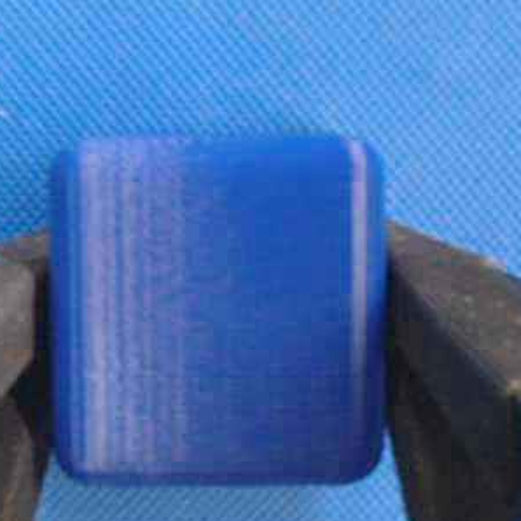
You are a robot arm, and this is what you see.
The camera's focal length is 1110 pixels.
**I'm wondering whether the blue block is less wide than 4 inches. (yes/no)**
yes

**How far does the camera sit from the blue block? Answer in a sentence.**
Relative to the camera, the blue block sits at a depth of 5 inches.

